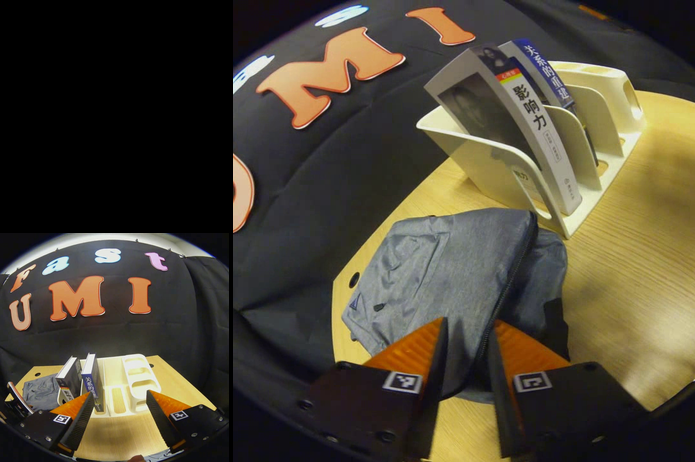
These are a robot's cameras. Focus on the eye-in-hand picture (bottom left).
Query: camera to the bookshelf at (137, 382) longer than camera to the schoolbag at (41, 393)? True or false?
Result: False.
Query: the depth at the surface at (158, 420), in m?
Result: 0.077m.
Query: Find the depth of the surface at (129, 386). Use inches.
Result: 12.3in.
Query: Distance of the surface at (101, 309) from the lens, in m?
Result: 0.583m.
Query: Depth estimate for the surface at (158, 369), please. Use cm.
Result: 59.4cm.
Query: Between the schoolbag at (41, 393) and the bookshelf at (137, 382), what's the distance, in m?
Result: 0.499m.
